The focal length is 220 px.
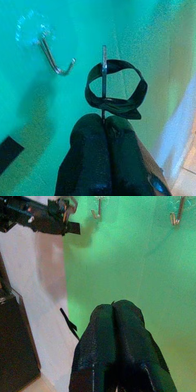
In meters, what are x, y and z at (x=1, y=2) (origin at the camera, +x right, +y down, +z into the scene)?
(-0.043, -0.043, 0.096)

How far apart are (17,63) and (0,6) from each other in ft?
0.09

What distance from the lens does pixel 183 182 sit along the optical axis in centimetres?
85.4

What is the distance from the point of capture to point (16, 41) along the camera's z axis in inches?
4.17

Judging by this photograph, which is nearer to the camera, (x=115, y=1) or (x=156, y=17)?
(x=115, y=1)

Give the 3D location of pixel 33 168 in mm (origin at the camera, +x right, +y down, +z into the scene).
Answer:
(-45, 50, 145)

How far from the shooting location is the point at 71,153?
0.231 ft

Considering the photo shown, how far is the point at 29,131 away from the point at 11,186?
0.04 meters

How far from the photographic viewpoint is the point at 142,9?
0.686 feet

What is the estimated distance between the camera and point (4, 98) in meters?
0.11

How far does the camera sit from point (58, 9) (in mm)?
122

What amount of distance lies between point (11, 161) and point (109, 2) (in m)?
0.13

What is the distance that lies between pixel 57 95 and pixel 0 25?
0.06 meters

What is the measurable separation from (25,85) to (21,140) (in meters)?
0.04

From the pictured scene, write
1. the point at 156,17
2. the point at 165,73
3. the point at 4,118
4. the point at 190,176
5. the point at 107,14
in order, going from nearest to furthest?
the point at 4,118 < the point at 107,14 < the point at 156,17 < the point at 165,73 < the point at 190,176

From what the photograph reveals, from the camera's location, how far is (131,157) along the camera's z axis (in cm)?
6.7

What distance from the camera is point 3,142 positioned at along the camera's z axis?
11.8 cm

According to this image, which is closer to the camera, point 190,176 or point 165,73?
point 165,73

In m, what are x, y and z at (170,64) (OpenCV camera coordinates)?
(0.114, -0.052, 0.345)

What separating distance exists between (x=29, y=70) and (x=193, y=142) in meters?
0.95

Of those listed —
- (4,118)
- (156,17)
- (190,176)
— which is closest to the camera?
(4,118)

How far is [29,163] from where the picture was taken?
0.14m
